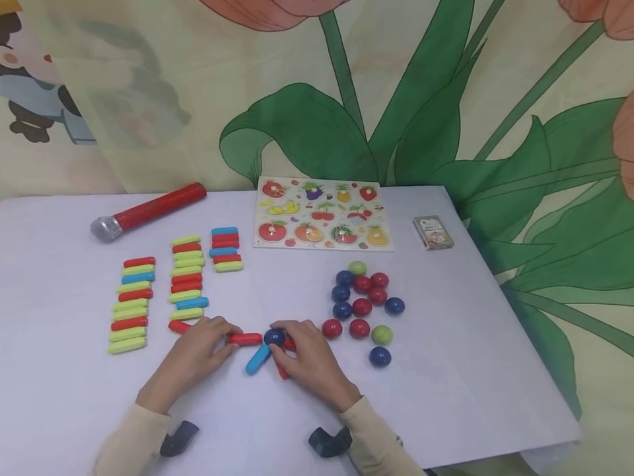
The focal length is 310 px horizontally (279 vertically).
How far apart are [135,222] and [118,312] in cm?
19.4

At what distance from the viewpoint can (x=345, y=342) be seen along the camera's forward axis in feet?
1.767

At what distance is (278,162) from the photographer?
0.743 m

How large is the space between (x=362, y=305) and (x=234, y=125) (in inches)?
17.33

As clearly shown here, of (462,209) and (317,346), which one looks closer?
(317,346)

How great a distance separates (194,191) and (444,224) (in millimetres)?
561

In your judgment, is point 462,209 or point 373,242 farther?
point 462,209

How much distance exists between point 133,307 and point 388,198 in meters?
0.589

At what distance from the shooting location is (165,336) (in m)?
0.489

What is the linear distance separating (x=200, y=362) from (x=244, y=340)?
0.323 ft

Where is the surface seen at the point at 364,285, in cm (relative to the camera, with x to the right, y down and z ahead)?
(8.9, 9.8, 58.7)

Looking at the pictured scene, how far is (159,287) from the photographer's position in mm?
535

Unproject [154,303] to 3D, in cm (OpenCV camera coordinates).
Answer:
(-28.0, 12.4, 52.0)

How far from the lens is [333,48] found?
490 millimetres

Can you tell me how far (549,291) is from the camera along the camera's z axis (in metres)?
0.591

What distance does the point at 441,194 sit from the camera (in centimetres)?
79.5

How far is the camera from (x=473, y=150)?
711 millimetres

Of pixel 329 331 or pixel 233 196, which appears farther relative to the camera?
pixel 233 196

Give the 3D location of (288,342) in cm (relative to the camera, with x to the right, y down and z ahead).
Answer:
(-4.7, 18.9, 50.5)

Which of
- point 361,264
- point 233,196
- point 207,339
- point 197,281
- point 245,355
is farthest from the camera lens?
point 233,196

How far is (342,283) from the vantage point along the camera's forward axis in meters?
0.585

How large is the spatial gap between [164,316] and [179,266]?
0.104m

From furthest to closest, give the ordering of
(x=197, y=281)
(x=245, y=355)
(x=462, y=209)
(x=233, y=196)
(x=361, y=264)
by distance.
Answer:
(x=462, y=209) > (x=233, y=196) > (x=361, y=264) > (x=197, y=281) > (x=245, y=355)
